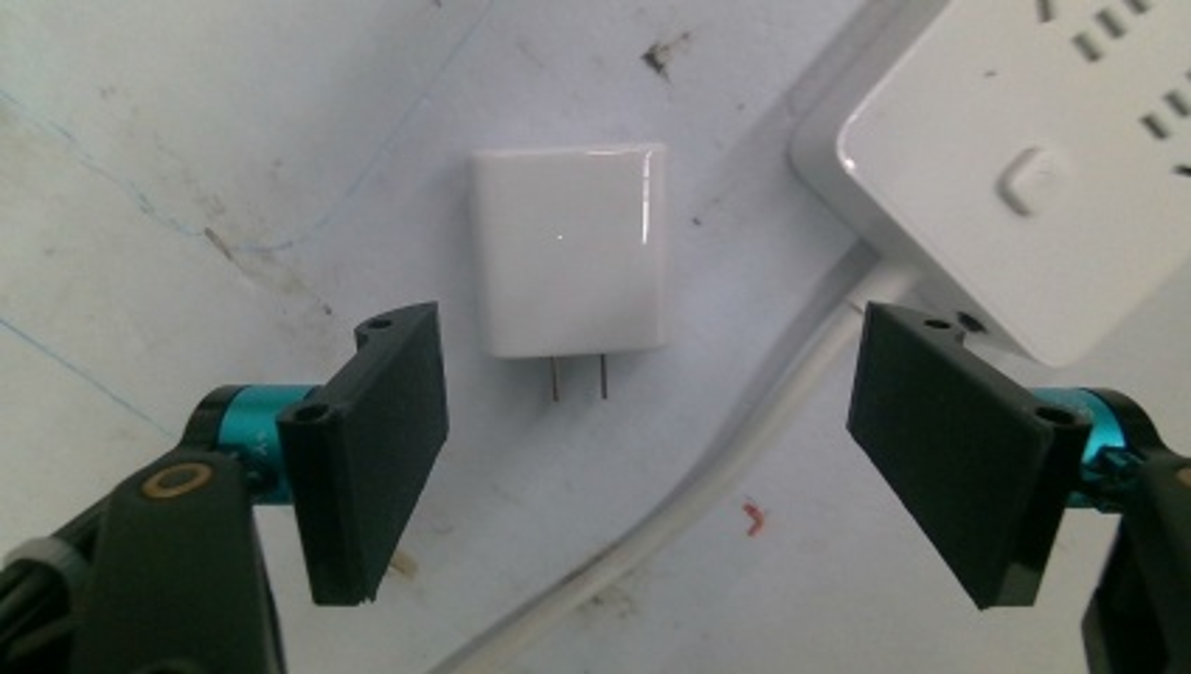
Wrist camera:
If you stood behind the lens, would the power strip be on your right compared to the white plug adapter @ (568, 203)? yes
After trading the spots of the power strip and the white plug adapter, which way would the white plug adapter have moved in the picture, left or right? right
